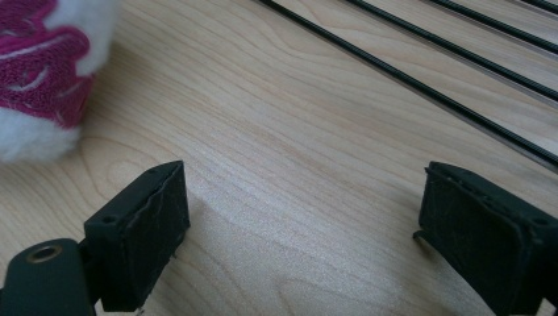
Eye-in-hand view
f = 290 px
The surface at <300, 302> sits 0.089 m from the camera.
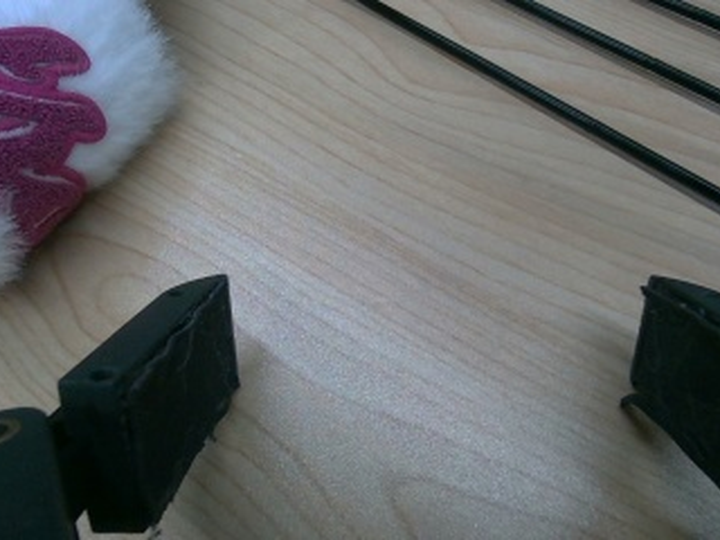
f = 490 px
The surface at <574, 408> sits 0.095 m from the camera.
